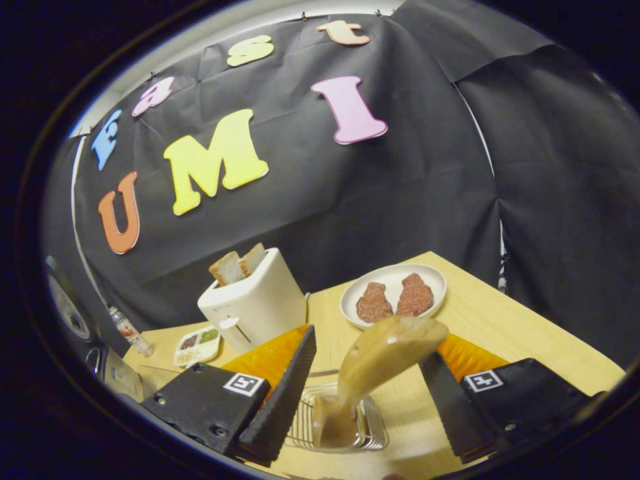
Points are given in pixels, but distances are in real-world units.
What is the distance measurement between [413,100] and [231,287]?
2.507 feet

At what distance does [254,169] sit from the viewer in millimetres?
591

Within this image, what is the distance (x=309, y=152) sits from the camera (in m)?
0.577

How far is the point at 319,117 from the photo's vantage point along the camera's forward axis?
55.7 centimetres

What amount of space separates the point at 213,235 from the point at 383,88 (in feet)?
2.489

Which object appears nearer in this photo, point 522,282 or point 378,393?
point 378,393

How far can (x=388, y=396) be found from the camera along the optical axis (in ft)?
0.585

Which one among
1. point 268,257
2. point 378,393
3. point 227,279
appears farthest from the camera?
point 268,257

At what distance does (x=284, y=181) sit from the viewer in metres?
0.593

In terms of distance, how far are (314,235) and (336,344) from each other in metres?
0.371

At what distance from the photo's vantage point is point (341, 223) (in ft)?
2.004

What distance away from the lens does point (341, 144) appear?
566mm

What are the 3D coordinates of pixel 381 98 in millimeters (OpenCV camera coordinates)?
(168, -518, 523)

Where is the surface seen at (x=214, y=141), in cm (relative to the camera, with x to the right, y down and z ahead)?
(-36.4, -36.0, 57.4)

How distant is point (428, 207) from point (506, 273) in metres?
0.505

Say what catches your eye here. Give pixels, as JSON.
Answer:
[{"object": "chopstick holder", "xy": [339, 427]}]

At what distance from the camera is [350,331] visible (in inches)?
13.10

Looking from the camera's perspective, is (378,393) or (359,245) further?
(359,245)
